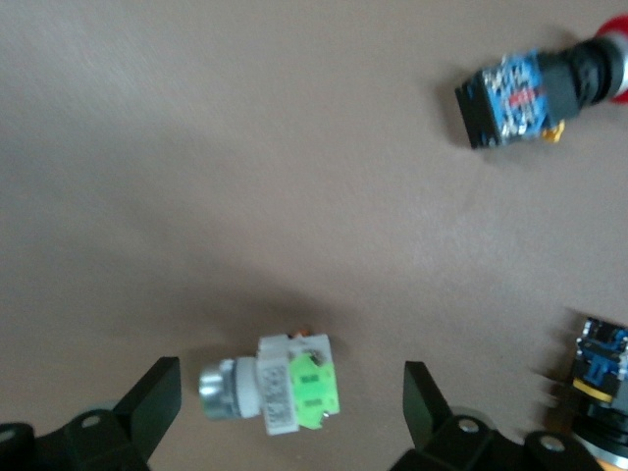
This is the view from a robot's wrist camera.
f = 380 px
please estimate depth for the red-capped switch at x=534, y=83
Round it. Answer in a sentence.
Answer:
The distance from the camera to the red-capped switch at x=534, y=83 is 0.16 metres.
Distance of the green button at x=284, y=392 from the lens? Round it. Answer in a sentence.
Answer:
From the lens, the green button at x=284, y=392 is about 0.17 metres away.
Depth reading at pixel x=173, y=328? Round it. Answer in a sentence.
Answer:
In camera coordinates, pixel x=173, y=328 has a depth of 0.19 metres.
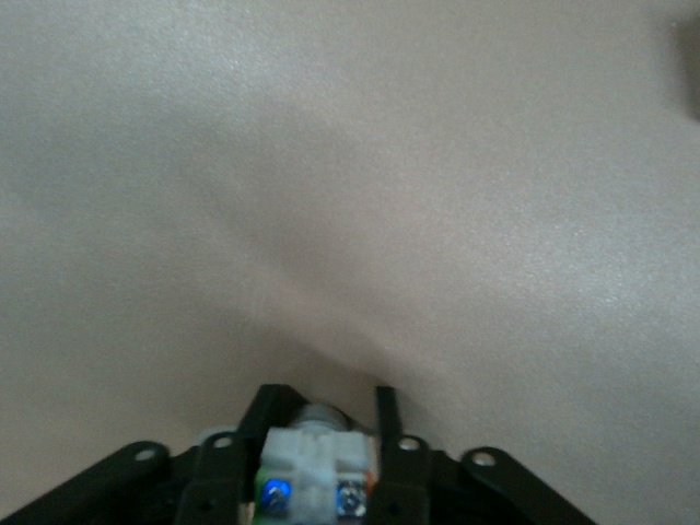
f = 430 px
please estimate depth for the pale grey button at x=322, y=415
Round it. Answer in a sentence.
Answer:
The distance from the camera to the pale grey button at x=322, y=415 is 0.14 metres.
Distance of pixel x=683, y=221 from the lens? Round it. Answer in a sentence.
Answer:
From the lens, pixel x=683, y=221 is about 0.14 metres away.
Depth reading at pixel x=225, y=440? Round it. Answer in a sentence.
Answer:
In camera coordinates, pixel x=225, y=440 has a depth of 0.12 metres.
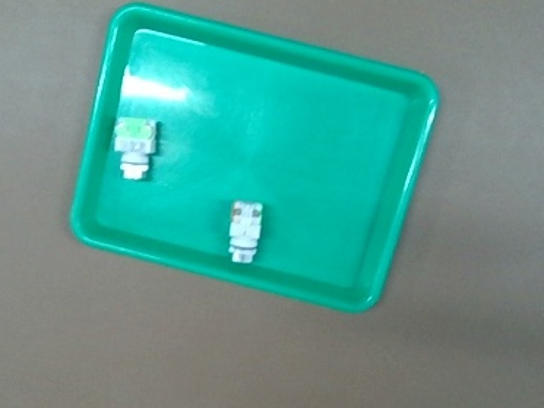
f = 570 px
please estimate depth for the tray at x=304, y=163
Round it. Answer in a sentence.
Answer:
The distance from the camera to the tray at x=304, y=163 is 0.61 metres.
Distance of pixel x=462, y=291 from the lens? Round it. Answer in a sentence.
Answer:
From the lens, pixel x=462, y=291 is about 0.63 metres away.
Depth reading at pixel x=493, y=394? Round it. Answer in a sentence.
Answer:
In camera coordinates, pixel x=493, y=394 has a depth of 0.65 metres.
